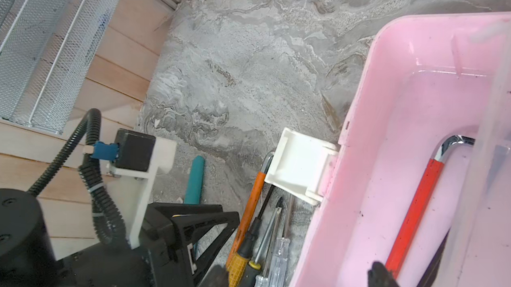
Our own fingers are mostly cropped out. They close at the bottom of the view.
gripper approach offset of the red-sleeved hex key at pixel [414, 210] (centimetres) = 10.7
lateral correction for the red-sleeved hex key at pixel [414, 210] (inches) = right: 4.1
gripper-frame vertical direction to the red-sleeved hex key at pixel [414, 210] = down
